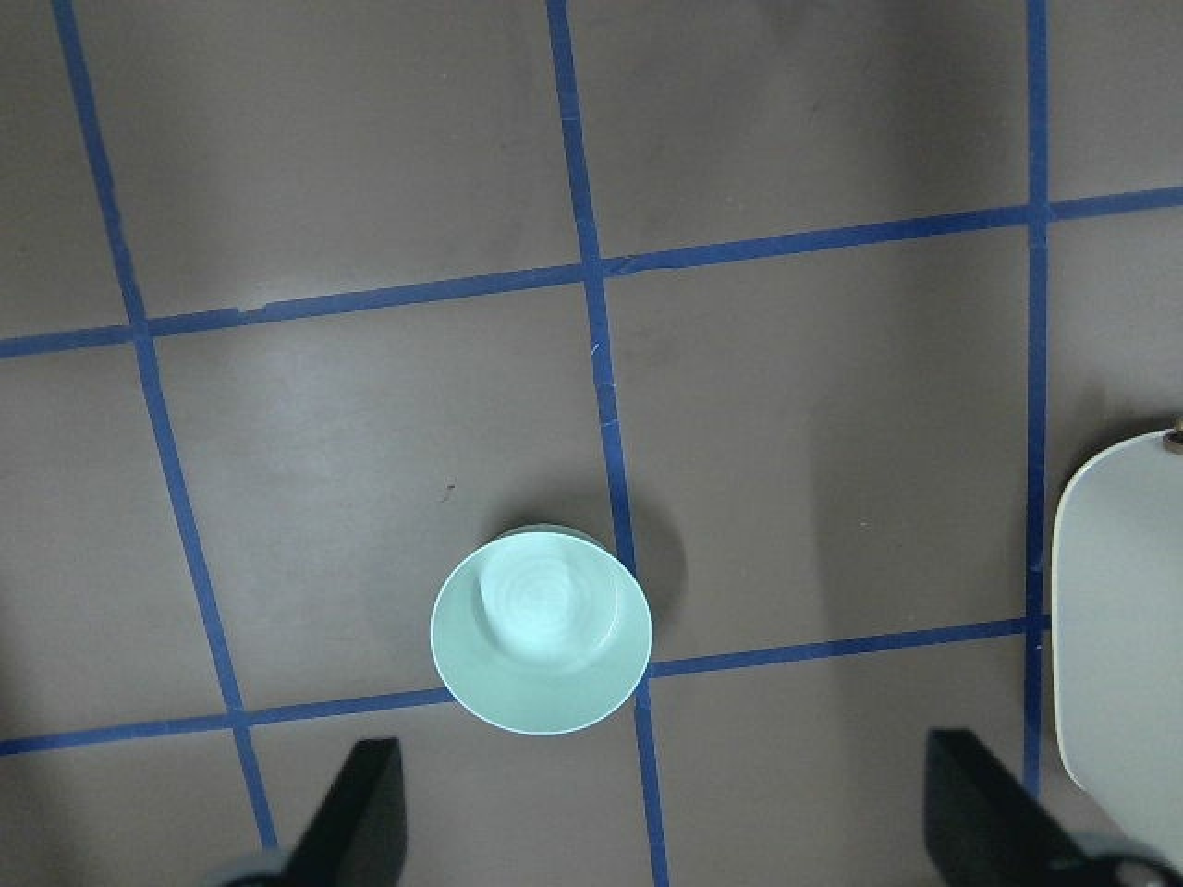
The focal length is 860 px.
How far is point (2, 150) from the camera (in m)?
0.436
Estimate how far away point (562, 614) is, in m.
0.503
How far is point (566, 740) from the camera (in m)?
0.527
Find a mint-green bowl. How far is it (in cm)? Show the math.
Location: (540, 618)
Edges: (466, 558), (617, 709)
Size in the image = √((617 - 466)² + (709 - 558)²) = 214 px
Real size ≈ 11.7 cm
Distance from the camera = focal length × real size / size in the image = 860 × 11.7 / 214 = 47.0 cm
